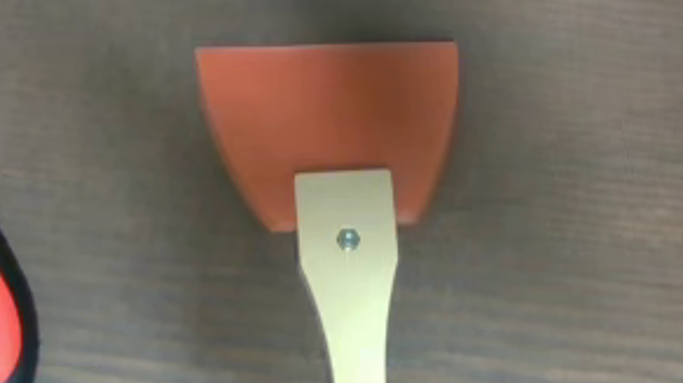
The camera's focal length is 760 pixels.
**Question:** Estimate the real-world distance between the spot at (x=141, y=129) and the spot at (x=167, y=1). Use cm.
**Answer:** ~5.1 cm.

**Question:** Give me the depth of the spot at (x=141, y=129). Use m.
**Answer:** ~0.281 m.

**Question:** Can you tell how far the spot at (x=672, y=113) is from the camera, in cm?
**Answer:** ~29.6 cm.

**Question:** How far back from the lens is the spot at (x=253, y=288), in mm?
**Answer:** ~269 mm.

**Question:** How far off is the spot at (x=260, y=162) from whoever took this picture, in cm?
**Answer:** ~27.1 cm.

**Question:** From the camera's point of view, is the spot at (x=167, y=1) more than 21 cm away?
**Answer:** Yes.

